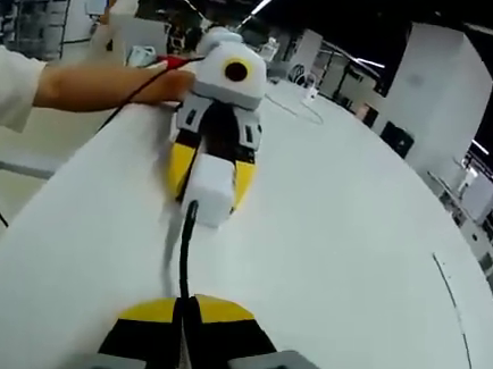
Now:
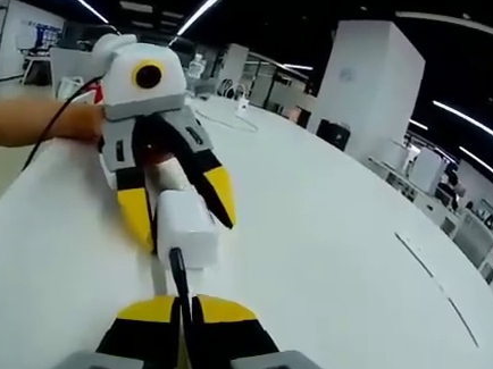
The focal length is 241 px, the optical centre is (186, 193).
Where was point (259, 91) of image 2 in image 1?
[330, 82]
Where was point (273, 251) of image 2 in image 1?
[310, 238]
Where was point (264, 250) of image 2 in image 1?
[302, 235]
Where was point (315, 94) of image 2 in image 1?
[384, 94]
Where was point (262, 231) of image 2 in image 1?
[306, 218]
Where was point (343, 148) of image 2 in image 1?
[404, 155]
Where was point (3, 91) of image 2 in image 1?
[71, 53]
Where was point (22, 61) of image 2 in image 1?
[90, 26]
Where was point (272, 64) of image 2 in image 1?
[345, 56]
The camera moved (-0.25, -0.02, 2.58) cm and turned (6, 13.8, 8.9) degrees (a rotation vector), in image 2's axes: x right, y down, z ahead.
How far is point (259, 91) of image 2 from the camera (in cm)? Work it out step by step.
In image 1: (330, 82)
Lens distortion: too large to triangulate
Estimated depth ~ 526.1 cm
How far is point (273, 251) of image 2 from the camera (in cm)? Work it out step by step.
In image 1: (310, 238)
Lens distortion: too large to triangulate
Estimated depth ~ 20.4 cm
